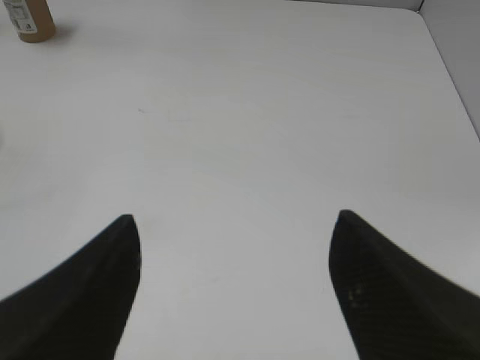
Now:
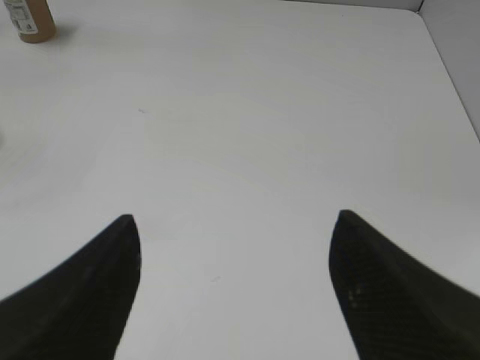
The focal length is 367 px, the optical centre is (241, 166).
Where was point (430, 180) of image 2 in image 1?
[430, 180]
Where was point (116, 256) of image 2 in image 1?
on the gripper
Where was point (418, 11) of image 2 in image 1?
[418, 11]
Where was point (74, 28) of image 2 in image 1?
[73, 28]
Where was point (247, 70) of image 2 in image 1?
[246, 69]
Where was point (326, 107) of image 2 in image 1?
[326, 107]
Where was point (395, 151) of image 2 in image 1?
[395, 150]
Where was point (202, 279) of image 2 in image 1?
[201, 279]
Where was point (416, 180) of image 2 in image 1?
[416, 180]
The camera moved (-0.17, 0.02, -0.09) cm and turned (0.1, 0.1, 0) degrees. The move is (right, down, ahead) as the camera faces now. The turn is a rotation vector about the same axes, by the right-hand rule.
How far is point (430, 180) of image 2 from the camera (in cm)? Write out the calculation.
Same point in image 1: (430, 180)
Lens distortion: small
Corrected for the turn = (430, 180) rotated by (-0.1, -0.1, 0) degrees = (429, 181)
Parallax in x = 429 − 430 = -1 px, too small to triangulate
Depth ≈ 39.2 cm
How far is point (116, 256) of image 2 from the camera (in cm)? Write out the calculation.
Same point in image 1: it moves with the camera, so can't triangulate
Depth ≈ 9.8 cm
